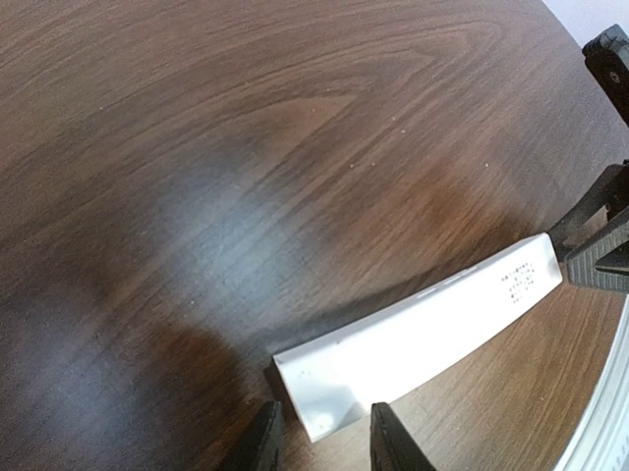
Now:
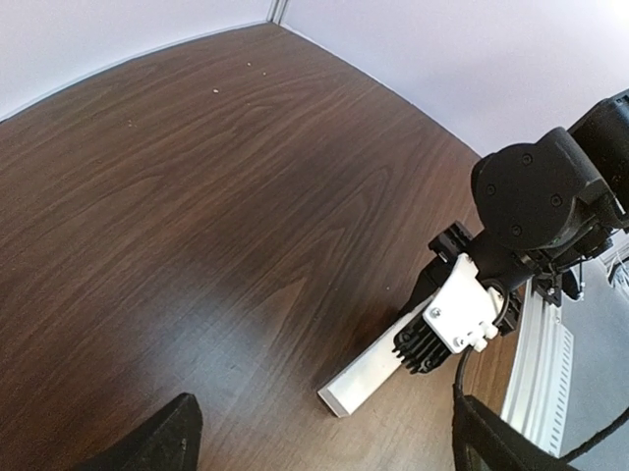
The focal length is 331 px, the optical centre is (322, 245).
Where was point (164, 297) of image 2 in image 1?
[93, 76]
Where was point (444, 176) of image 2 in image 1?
[566, 73]
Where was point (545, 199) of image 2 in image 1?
moved
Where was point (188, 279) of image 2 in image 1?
[143, 53]
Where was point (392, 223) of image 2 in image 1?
[502, 85]
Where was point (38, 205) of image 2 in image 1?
out of view
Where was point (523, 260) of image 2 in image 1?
out of view
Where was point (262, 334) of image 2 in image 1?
[240, 163]
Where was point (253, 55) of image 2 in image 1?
out of view
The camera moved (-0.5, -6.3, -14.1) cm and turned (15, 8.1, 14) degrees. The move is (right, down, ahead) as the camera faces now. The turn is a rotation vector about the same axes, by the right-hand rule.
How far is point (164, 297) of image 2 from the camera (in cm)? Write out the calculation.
Same point in image 1: (93, 76)
Lens distortion: too large to triangulate
Depth by eye ≈ 25.4 cm
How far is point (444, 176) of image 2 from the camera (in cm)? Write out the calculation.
Same point in image 1: (566, 73)
Lens distortion: too large to triangulate
Depth by eye ≈ 50.4 cm
